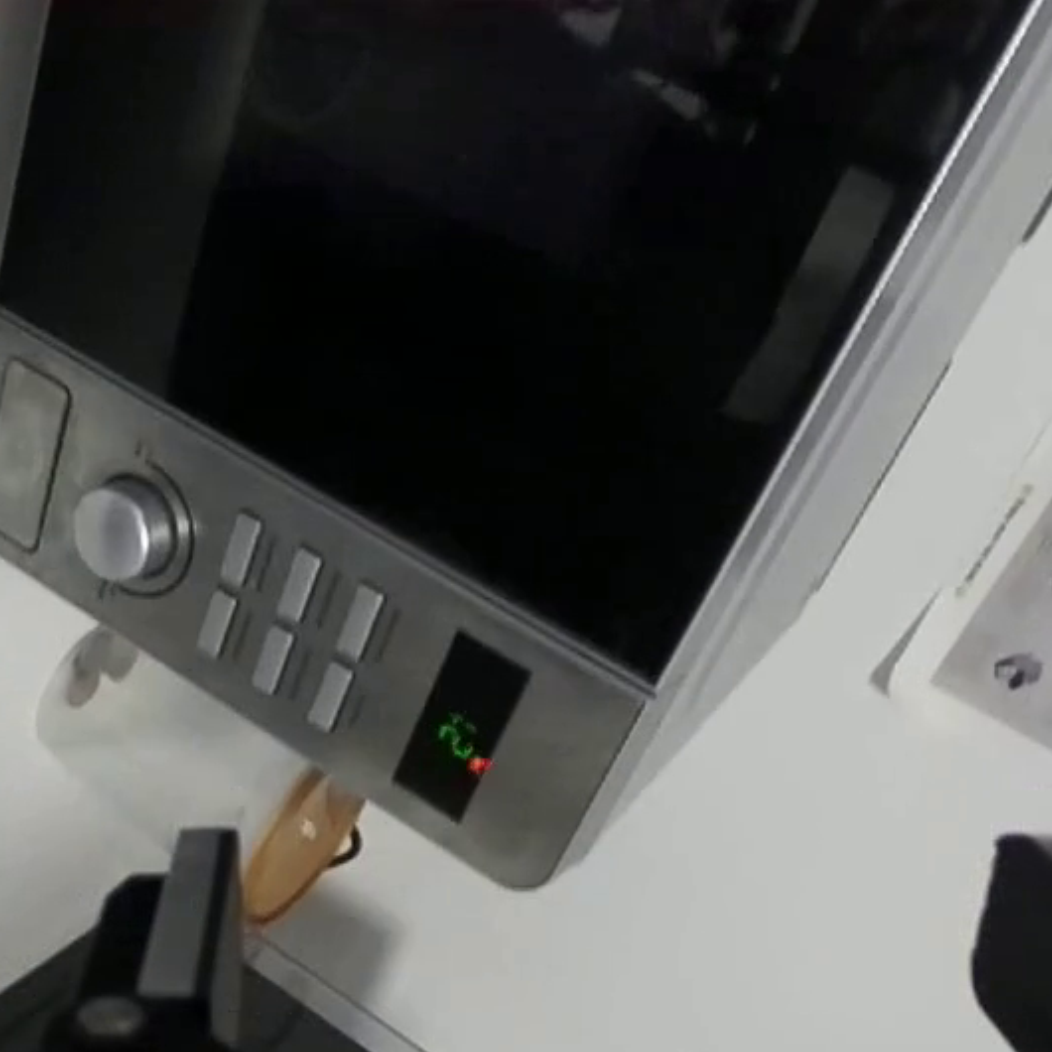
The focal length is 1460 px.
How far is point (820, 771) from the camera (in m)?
0.757
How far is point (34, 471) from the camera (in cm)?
43.8
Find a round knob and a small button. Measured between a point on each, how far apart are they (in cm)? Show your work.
Round knob: at (122, 515), depth ≈ 41.2 cm
Small button: at (280, 638), depth ≈ 40.5 cm
Gap across the image ≈ 5.7 cm
Depth gap = 41.2 − 40.5 = 0.7 cm
Distance = √(gap across the image² + depth gap²) = √(5.7² + 0.7²) = 5.7 cm
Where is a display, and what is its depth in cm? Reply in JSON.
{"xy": [447, 757], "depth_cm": 38.8}
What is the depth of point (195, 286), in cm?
38.5
